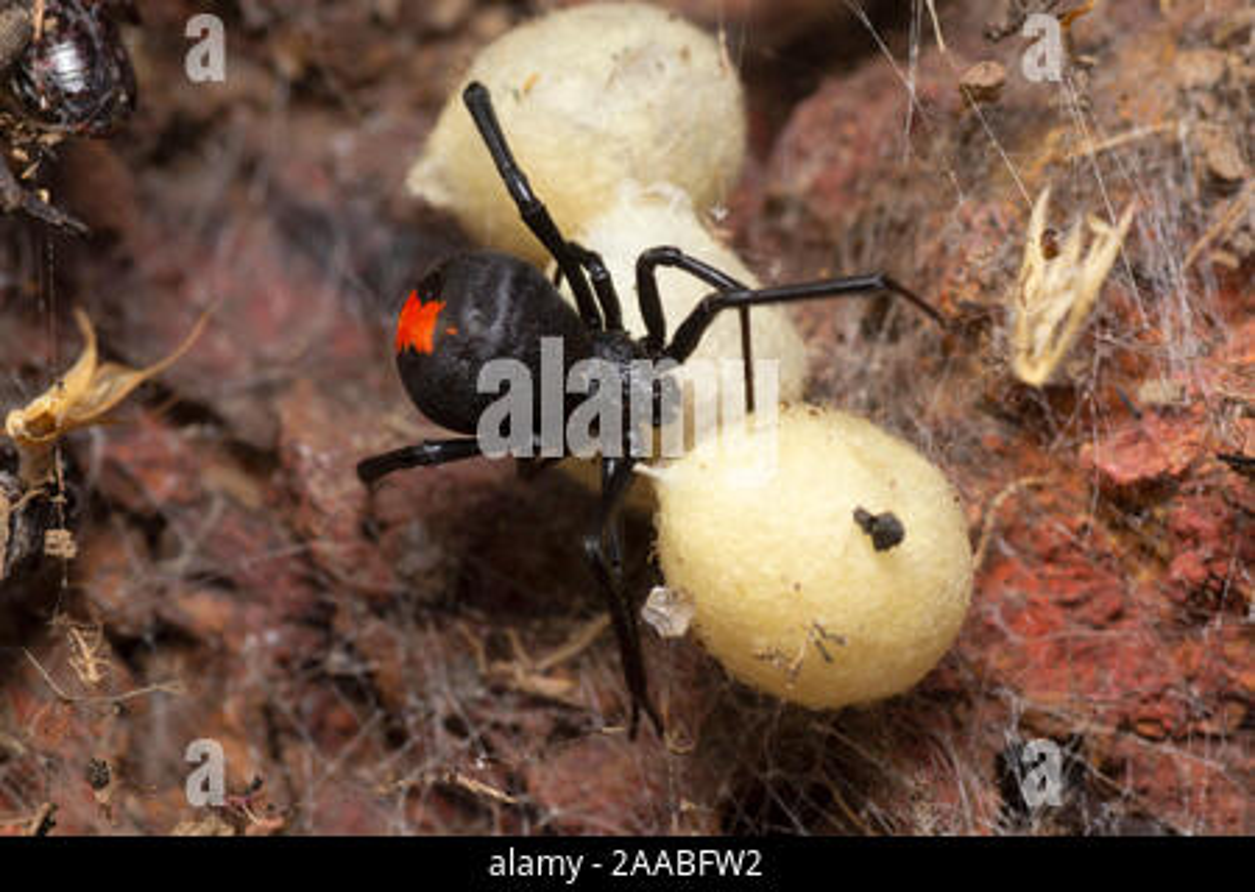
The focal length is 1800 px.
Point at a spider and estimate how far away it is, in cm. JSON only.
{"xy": [587, 330], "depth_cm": 7.0}
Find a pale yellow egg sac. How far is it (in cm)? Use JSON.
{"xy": [815, 556], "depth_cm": 5.9}
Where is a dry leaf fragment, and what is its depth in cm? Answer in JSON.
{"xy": [1058, 291], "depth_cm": 6.3}
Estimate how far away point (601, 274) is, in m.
0.068
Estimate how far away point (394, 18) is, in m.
0.086
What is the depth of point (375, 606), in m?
0.073
